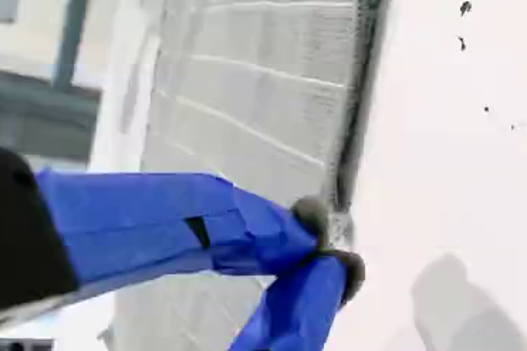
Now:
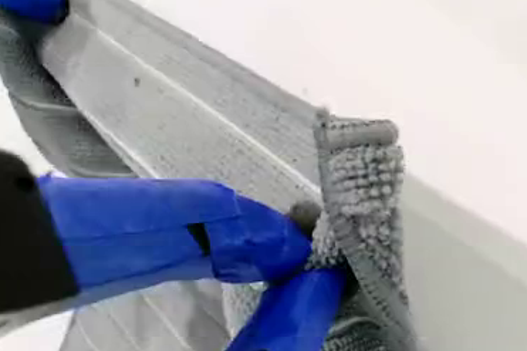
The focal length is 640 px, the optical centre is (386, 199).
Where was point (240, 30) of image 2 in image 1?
out of view
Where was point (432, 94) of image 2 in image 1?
out of view
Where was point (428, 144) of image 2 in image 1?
out of view
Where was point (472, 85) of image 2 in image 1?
out of view
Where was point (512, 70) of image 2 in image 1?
out of view
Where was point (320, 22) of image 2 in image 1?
out of view
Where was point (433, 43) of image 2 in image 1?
out of view
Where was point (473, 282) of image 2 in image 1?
out of view
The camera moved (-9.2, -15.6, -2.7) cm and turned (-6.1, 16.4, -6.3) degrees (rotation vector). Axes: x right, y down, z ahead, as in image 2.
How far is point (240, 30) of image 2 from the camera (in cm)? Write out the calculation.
In image 1: out of view, so can't triangulate
Depth ~ 31.1 cm
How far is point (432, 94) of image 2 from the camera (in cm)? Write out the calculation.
In image 1: out of view, so can't triangulate
Depth ~ 23.4 cm
